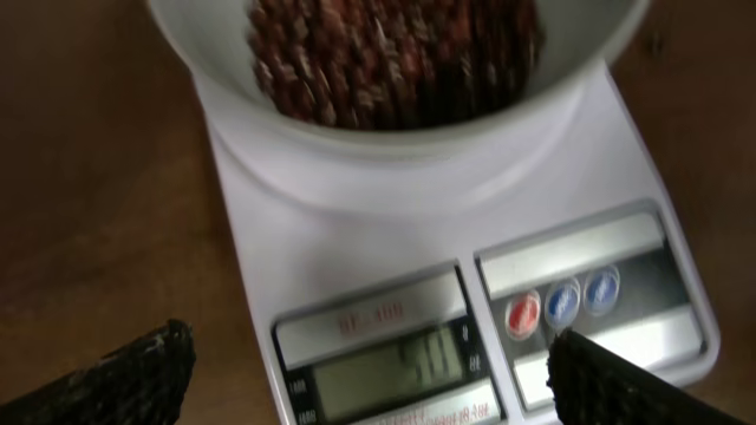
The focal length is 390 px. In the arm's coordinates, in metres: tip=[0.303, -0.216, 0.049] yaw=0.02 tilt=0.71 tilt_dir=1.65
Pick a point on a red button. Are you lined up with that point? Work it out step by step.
Red button: at (523, 308)
Going straight down, the gripper lands at: (381, 338)
Gap right in the picture ≈ 0.049 m
Gap up in the picture ≈ 0.010 m
Picture right, in the arm's axes = (cos(yaw), sin(yaw)) = (cos(0.02), sin(0.02)) = (1.000, 0.020)
Picture up, in the arm's axes = (-sin(yaw), cos(yaw)) = (-0.020, 1.000)
Move = gap right × picture right + gap up × picture up = 0.049 × (1.000, 0.020) + 0.010 × (-0.020, 1.000) = (0.049, 0.011) m
Target = tip + move = (0.303, -0.216) + (0.049, 0.011) = (0.352, -0.205) m
Length of the move = √(0.049² + 0.011²) = 0.050 m
Lined up (within 0.02 m)? 0.050 ≥ 0.02, so no
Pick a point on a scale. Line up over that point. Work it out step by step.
Scale: at (421, 279)
Going straight down, the gripper lands at: (381, 338)
Gap right in the picture ≈ 0.013 m
Gap up in the picture ≈ 0.020 m
Picture right, in the arm's axes = (cos(yaw), sin(yaw)) = (cos(0.02), sin(0.02)) = (1.000, 0.020)
Picture up, in the arm's axes = (-sin(yaw), cos(yaw)) = (-0.020, 1.000)
Move = gap right × picture right + gap up × picture up = 0.013 × (1.000, 0.020) + 0.020 × (-0.020, 1.000) = (0.013, 0.020) m
Target = tip + move = (0.303, -0.216) + (0.013, 0.020) = (0.316, -0.196) m
Length of the move = √(0.013² + 0.020²) = 0.024 m
Lined up before the move (within 0.02 m)? 0.024 ≥ 0.02, so no
